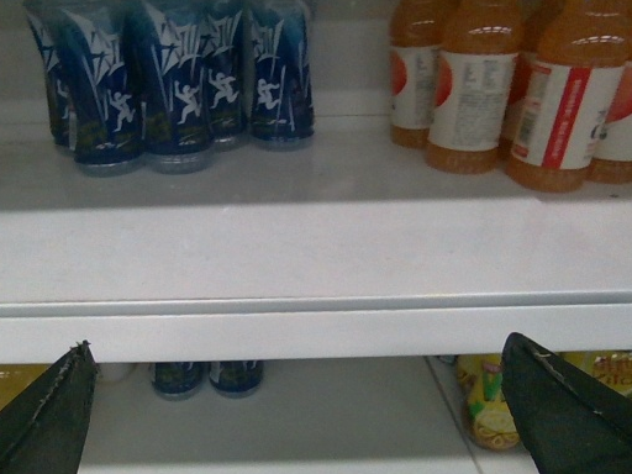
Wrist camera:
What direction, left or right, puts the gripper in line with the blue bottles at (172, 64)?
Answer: left
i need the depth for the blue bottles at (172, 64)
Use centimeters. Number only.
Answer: 41.8
